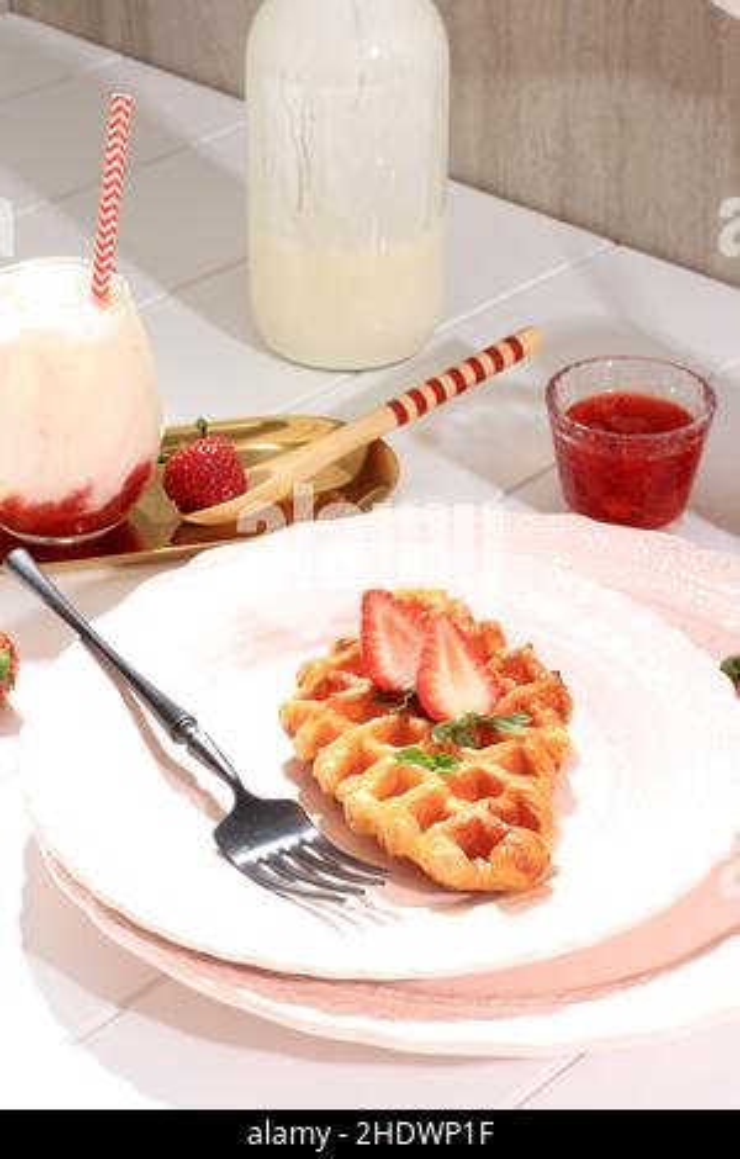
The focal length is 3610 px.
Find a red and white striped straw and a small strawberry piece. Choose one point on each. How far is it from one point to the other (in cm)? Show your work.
Red and white striped straw: pixel (112, 196), depth ~ 143.8 cm
Small strawberry piece: pixel (455, 674), depth ~ 133.3 cm
Difference in the image plane ~ 23.1 cm
Depth difference = 143.8 - 133.3 = 10.5 cm
Total distance = sqrt(difference in the image plane**2 + depth difference**2) = sqrt(23.1**2 + 10.5**2) = 25.4 cm
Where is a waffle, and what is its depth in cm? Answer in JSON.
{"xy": [435, 802], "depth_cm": 128.9}
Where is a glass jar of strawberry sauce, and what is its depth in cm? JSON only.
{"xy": [630, 437], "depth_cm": 149.5}
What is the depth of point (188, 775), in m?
1.334
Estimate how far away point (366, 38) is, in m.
1.553
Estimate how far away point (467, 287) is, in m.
1.716
